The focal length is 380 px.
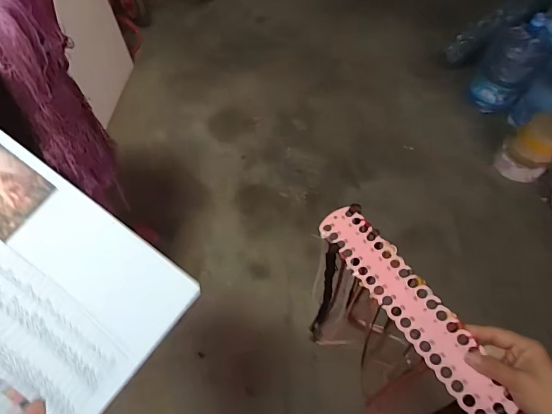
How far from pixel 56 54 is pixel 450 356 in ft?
2.602

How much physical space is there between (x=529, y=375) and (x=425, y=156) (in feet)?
5.818

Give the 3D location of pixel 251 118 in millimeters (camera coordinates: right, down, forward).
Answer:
(-122, -444, 1919)

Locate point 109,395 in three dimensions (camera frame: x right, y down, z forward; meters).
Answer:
(-0.143, 0.162, 0.316)

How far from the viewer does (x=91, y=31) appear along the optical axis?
1738mm

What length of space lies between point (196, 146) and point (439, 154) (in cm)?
124.5

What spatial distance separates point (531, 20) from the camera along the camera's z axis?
1621 millimetres

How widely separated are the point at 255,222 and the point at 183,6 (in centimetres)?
155.2

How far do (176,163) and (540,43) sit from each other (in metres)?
1.659

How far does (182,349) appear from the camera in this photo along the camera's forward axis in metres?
1.266

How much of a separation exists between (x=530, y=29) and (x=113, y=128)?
190.2 centimetres

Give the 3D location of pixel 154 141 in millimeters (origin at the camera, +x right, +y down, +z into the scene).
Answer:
(-609, -329, 1913)

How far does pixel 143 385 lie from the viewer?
1222 mm

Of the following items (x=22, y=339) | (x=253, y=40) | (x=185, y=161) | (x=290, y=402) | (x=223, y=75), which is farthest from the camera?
(x=253, y=40)

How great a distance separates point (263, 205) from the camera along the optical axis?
1.681 meters

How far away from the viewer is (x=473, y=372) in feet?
1.282

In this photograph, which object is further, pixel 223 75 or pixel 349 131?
pixel 223 75

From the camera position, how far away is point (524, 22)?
1664 millimetres

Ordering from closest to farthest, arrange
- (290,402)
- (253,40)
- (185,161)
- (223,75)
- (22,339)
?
(22,339)
(290,402)
(185,161)
(223,75)
(253,40)

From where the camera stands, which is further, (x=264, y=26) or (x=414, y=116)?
(x=264, y=26)

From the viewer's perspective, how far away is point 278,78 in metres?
1.978

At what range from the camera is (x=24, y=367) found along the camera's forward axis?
0.325 meters

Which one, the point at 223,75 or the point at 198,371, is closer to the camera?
the point at 198,371
